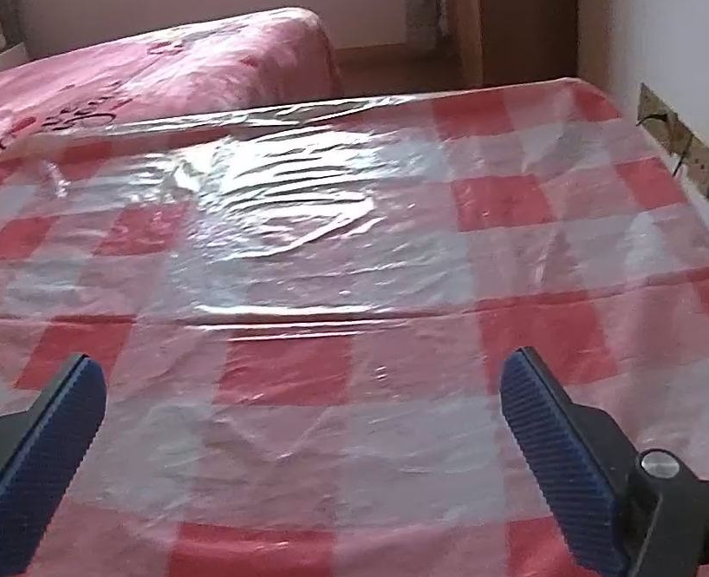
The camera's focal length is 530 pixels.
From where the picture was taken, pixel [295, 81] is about 122 cm away.
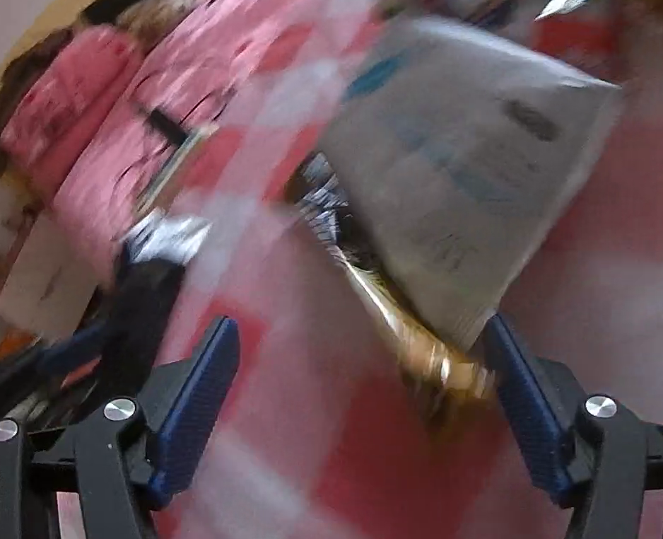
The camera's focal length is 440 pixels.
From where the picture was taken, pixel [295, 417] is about 17 cm away.
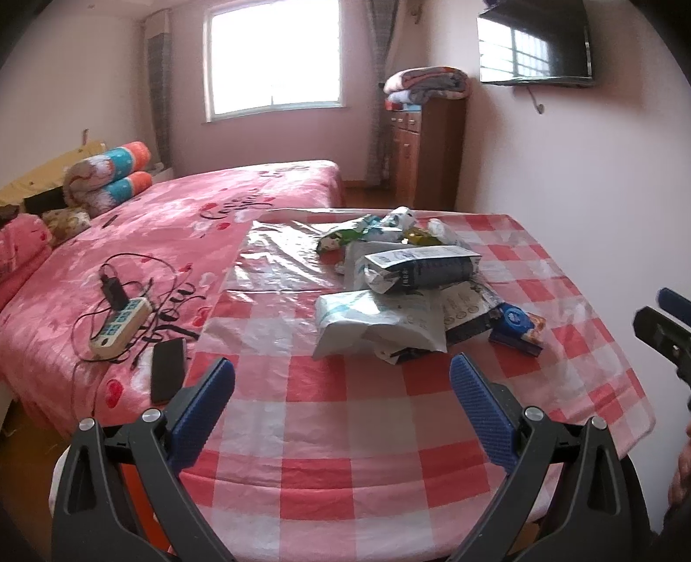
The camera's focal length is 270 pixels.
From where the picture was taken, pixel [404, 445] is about 19 cm away.
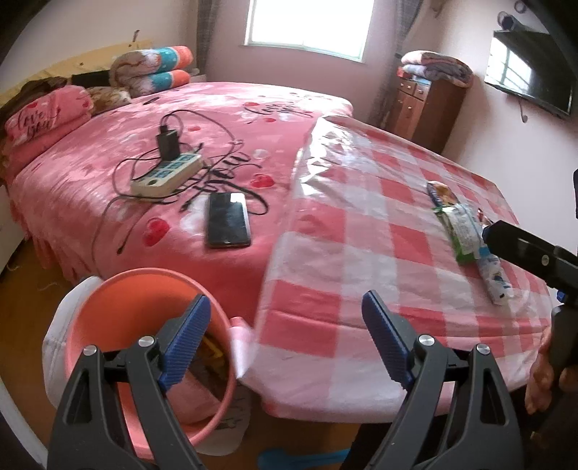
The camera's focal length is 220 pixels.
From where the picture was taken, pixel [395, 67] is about 170 cm away.
